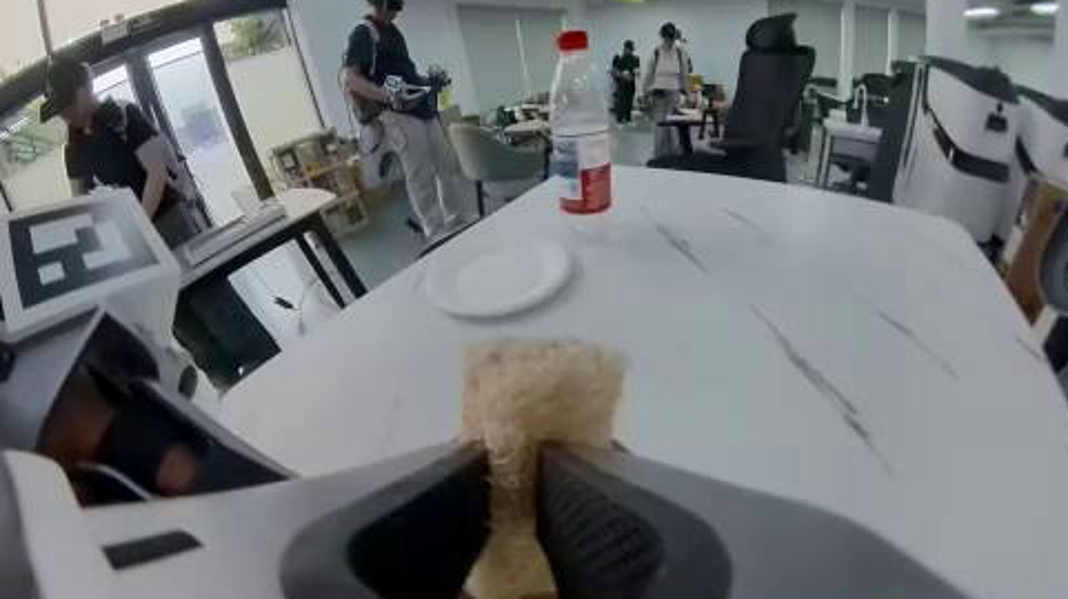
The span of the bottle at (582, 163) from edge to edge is 5.7 cm.
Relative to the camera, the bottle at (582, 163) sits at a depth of 33.7 cm.
